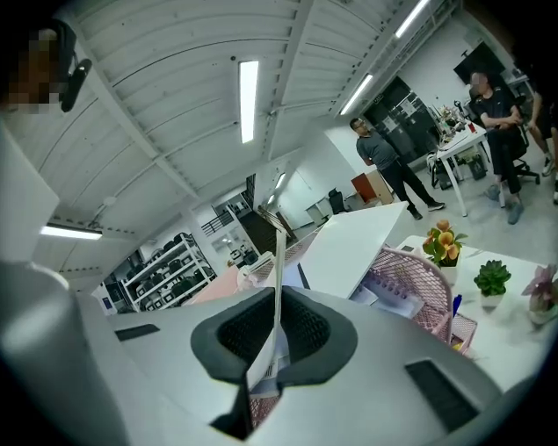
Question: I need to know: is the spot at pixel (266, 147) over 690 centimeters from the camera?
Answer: no

